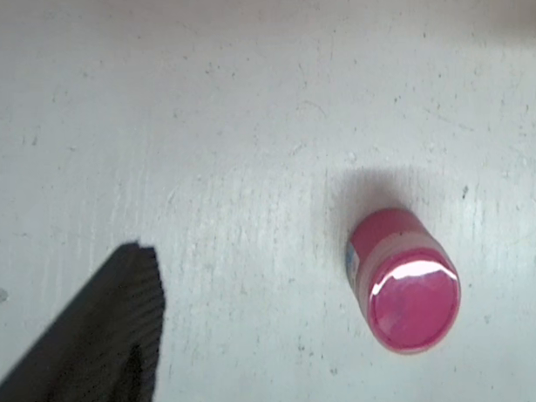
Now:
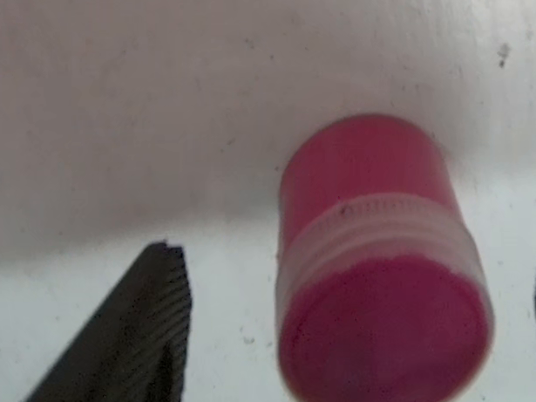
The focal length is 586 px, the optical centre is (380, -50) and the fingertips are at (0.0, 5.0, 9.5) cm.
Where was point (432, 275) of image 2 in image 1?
[438, 272]
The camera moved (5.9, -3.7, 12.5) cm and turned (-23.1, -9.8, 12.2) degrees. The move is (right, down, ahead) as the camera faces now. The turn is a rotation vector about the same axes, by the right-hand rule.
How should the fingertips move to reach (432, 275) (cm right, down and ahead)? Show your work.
Same point in image 1: (438, 272)
Lens distortion: small, but non-square pixels can throw off triangulation
Depth: about 8.5 cm
Right of the camera: about 0.8 cm
Down from the camera: about 4.4 cm
From the fingertips = (right, down, depth) - fingertips = (0.8, 4.4, 8.5) - (0.0, 5.0, 9.5) = (0.8, -0.6, -1.0) cm
Would the fingertips close on that exact spot? maybe
